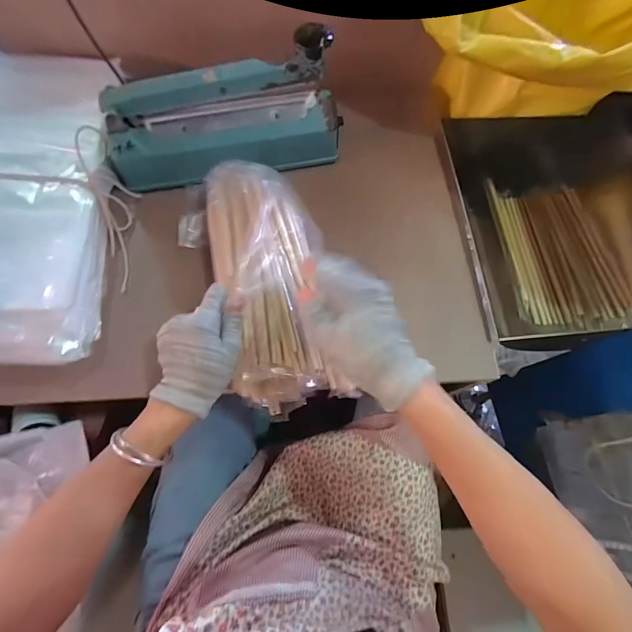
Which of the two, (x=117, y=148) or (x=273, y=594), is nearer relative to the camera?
(x=273, y=594)

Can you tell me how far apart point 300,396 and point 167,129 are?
0.381m

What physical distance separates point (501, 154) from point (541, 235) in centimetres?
16.5

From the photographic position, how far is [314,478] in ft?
1.622

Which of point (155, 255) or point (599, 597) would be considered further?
point (155, 255)

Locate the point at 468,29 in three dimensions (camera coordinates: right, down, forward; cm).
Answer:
(19.7, -36.8, 45.3)

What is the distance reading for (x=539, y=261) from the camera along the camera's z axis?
58.2cm

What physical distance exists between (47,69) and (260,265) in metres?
0.453

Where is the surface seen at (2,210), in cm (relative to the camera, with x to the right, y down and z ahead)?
(-37.7, -12.7, 42.3)

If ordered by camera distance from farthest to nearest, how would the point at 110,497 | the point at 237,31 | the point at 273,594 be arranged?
the point at 237,31 > the point at 273,594 > the point at 110,497

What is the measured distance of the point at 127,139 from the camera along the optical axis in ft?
1.442

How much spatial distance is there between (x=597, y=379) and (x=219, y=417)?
0.540 m

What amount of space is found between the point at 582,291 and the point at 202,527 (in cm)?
64.8

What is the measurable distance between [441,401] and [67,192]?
498mm

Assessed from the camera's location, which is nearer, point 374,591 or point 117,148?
point 374,591

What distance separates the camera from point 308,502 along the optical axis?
485 mm

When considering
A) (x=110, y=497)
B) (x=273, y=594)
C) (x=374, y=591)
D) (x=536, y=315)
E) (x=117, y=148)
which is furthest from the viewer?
(x=536, y=315)

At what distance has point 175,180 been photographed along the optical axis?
1.636 feet

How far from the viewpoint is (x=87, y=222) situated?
17.06 inches

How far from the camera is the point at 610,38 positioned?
1.756ft

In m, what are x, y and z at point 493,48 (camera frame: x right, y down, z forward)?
(0.216, -0.326, 0.429)

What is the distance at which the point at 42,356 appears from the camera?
0.397 m

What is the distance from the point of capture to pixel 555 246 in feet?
1.935
